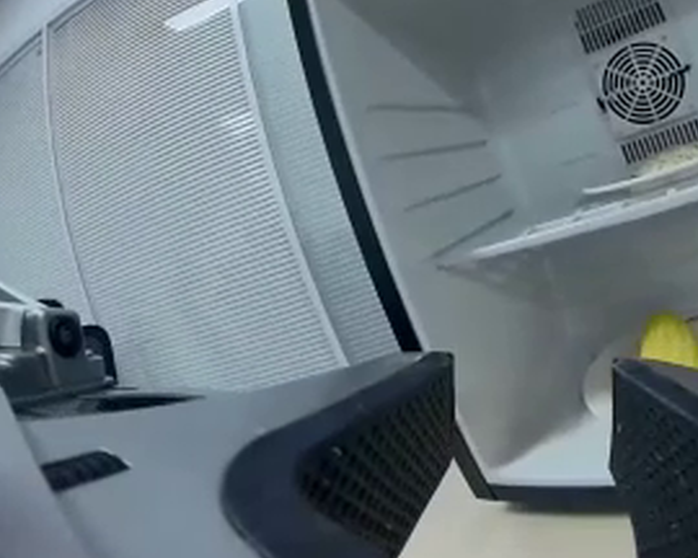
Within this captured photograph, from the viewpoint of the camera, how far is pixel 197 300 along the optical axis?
65.02 inches

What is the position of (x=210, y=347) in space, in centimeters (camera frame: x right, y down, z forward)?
(-54.3, 27.2, 168.5)

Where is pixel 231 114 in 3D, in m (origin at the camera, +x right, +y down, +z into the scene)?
(-0.459, -0.564, 1.437)

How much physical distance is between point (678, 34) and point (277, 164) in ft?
4.353

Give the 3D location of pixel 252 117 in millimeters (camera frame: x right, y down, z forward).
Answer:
(-374, -549, 1410)

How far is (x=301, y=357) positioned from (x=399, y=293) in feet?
4.306

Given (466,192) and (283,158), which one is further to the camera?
(283,158)

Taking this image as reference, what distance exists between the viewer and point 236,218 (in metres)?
1.509

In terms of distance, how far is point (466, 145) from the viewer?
352mm

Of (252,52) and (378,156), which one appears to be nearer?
(378,156)

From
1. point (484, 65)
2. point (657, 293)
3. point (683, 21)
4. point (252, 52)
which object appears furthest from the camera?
point (252, 52)

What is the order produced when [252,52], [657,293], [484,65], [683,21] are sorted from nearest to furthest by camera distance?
[683,21], [657,293], [484,65], [252,52]

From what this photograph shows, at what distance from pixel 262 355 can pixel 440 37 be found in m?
1.434

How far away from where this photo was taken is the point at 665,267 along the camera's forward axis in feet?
1.000

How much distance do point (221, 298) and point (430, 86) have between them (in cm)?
141.5

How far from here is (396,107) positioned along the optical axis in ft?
0.970

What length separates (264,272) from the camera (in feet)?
4.971

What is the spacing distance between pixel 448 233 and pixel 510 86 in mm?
189

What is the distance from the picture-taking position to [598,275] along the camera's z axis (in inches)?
14.16

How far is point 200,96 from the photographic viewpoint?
147.0cm

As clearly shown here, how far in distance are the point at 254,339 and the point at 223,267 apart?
0.284 metres

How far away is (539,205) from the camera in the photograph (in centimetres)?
37.7

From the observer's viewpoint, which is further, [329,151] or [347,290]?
[347,290]
